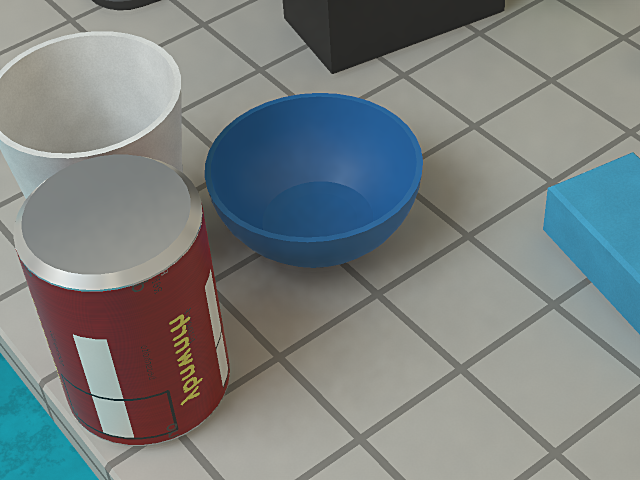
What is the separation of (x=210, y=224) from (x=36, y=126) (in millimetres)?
102

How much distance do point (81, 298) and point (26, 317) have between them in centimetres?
14.0

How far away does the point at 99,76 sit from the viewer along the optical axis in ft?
1.897

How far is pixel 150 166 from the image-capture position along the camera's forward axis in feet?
1.615

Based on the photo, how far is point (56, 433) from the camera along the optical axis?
1.615 m

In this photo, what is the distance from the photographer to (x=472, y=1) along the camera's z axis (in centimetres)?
71.4

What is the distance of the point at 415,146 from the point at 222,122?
5.28 inches

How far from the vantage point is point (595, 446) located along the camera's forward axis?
0.519 metres

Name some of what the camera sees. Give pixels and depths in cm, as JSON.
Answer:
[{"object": "can", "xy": [126, 296], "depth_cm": 45.8}]

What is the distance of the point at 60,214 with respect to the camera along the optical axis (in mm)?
476

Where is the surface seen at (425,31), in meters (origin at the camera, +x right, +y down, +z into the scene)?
(0.061, -0.121, 0.712)

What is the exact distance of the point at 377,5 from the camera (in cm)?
68.1

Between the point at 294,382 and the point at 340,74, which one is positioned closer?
the point at 294,382

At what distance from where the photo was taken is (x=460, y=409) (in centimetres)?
53.6

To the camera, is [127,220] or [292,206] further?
[292,206]

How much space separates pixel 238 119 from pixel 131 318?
173 mm

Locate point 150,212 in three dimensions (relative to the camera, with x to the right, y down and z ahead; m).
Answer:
(-0.066, -0.011, 0.474)

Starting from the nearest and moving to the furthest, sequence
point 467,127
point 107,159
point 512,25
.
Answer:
point 107,159 → point 467,127 → point 512,25
